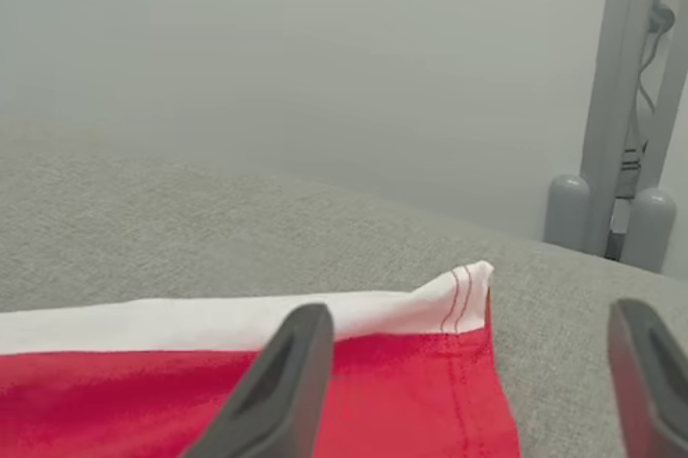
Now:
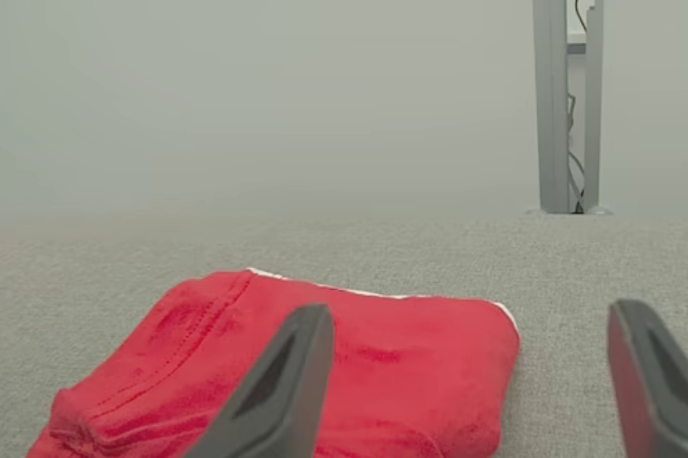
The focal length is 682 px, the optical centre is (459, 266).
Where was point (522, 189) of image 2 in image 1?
[563, 135]
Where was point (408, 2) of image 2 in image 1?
out of view
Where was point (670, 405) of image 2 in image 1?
on the gripper
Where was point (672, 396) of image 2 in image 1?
on the gripper
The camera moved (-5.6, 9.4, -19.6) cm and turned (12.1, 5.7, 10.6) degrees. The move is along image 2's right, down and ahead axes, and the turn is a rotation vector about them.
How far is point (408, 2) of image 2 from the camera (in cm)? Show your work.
Match in image 1: out of view, so can't triangulate
Depth: about 75.5 cm
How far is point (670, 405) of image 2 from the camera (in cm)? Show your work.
Match in image 1: it moves with the camera, so can't triangulate
Depth: about 8.7 cm
